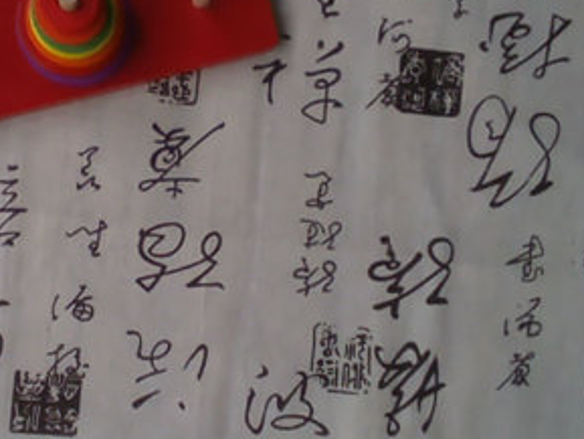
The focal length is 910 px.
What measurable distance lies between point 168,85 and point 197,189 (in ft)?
0.16

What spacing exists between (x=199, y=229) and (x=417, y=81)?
12.2 cm

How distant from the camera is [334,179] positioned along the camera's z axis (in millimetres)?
429

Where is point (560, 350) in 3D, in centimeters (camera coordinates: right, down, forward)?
(12.3, 6.1, 44.7)

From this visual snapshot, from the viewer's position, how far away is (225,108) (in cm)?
42.2

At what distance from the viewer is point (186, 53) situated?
16.13 inches

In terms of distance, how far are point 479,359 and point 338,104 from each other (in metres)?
0.14

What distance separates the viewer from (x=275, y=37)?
41.7cm

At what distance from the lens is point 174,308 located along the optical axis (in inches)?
16.40

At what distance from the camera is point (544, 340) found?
0.45 meters

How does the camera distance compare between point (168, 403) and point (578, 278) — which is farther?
point (578, 278)

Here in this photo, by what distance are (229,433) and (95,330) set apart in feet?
0.26

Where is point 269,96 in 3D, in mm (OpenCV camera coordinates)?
(-10, -57, 425)

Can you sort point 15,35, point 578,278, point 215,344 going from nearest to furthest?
1. point 15,35
2. point 215,344
3. point 578,278

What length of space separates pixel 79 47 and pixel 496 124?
19.7 cm

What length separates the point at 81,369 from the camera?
0.41 metres

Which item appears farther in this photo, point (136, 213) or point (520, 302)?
point (520, 302)

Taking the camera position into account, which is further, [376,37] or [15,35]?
[376,37]

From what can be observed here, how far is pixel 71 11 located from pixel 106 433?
0.19 m

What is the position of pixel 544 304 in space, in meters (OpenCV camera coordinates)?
(0.116, 0.040, 0.446)

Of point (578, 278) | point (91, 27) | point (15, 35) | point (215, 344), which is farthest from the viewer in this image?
point (578, 278)

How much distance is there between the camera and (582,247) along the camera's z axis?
1.473 feet

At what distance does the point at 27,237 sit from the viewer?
40.6cm
